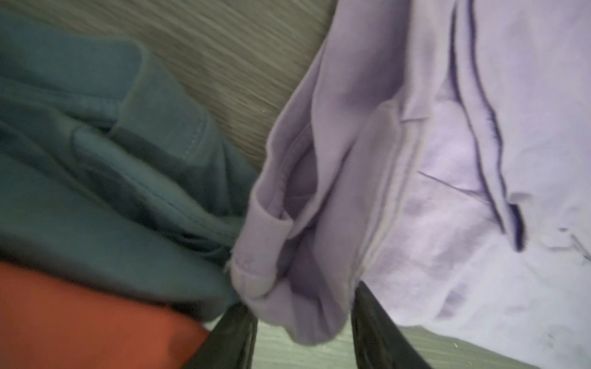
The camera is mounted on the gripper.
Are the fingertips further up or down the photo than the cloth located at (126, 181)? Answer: The fingertips are further down in the photo.
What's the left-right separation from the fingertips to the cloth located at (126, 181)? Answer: Probably 0.062m to the left.
